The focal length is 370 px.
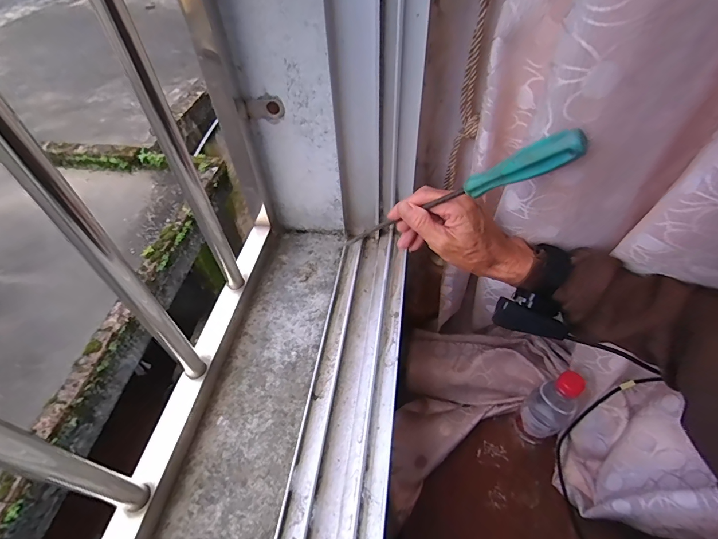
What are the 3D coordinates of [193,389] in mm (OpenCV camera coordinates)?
(-163, 118, 366)

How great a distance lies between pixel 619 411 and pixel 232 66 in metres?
0.67

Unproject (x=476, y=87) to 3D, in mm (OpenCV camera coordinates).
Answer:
(128, -197, 399)

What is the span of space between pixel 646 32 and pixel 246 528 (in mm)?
439

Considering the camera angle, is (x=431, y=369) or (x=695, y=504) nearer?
(x=695, y=504)

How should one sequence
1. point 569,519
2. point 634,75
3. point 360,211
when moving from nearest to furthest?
point 634,75
point 360,211
point 569,519

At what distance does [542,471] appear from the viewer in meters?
0.57

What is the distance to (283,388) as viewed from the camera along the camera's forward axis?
38.3 cm

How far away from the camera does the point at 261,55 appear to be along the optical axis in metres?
0.37

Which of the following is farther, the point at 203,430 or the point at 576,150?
the point at 203,430

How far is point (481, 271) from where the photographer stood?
0.38 meters

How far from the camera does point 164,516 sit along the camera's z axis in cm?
31.5

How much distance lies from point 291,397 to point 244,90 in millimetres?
328

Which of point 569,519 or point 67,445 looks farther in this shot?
point 67,445

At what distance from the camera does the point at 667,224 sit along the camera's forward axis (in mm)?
272

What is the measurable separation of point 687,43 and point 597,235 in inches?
7.74

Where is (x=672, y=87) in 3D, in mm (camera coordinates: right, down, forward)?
(201, -117, 233)

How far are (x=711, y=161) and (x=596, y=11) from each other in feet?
0.36

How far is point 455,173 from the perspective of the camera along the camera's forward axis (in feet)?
1.55

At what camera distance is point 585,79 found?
0.23m

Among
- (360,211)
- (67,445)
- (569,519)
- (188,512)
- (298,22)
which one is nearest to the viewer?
(188,512)

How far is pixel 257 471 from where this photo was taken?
0.33m

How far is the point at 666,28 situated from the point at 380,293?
0.31 metres
